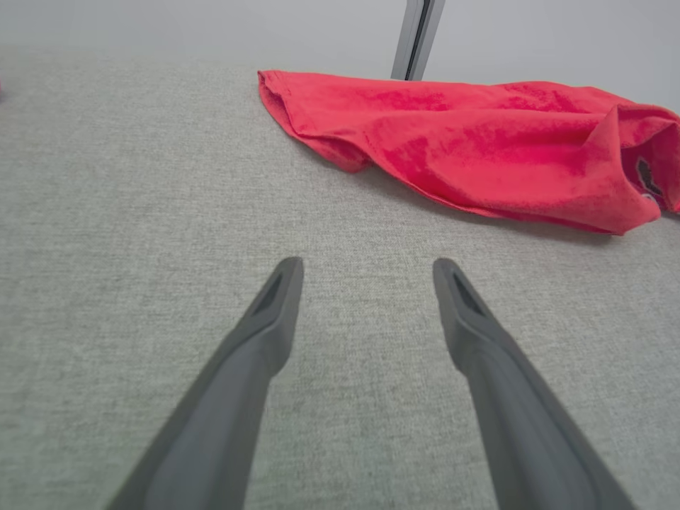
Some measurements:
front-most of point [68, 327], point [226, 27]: Point [68, 327].
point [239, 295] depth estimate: 14.8 centimeters.
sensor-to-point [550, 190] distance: 18.6 centimeters.
